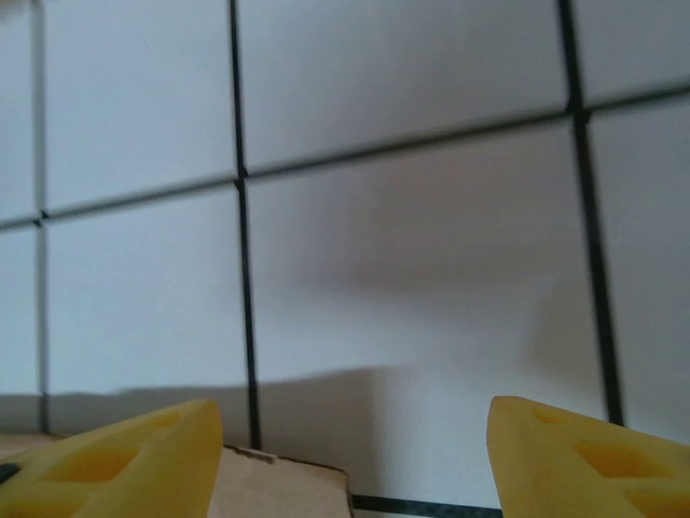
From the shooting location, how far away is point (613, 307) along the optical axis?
101mm

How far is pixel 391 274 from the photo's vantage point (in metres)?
0.121

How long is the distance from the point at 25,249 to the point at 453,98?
0.182 m

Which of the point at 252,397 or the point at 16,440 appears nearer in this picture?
the point at 252,397

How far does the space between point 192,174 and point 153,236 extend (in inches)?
1.08

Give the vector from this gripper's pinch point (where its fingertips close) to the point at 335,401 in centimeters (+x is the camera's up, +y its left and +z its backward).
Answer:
(-0.6, 0.5, -3.2)

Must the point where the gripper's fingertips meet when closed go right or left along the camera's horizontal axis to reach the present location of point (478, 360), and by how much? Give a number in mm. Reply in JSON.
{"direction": "right", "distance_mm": 33}

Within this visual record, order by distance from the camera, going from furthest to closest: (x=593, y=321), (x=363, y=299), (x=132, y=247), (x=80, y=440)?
1. (x=132, y=247)
2. (x=363, y=299)
3. (x=593, y=321)
4. (x=80, y=440)

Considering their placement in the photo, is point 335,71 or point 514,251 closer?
point 514,251

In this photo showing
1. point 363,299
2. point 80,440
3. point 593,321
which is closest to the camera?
point 80,440

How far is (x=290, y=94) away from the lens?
13.6 cm

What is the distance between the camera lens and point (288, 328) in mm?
132

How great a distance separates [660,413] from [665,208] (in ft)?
0.154

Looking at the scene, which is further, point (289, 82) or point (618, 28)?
point (289, 82)

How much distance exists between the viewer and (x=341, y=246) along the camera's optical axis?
0.127 meters

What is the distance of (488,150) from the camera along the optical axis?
113mm

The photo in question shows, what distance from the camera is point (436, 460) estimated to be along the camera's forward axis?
114 mm

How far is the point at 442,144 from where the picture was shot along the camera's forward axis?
11.8cm

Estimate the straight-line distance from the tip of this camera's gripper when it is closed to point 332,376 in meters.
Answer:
0.033

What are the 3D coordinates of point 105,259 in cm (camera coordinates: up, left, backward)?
(0.2, 9.2, -16.2)

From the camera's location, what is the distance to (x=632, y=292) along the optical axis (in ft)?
0.326

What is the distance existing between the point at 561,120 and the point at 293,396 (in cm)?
10.7

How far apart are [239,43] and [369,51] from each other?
0.157 feet

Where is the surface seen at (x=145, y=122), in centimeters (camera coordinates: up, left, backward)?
(5.3, 7.5, -15.8)

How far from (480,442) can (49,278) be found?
174mm

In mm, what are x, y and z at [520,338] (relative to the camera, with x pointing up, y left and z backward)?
(-19, -45, -108)

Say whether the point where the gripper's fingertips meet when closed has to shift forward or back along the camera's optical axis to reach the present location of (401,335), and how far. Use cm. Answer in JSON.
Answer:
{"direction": "forward", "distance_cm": 2.6}
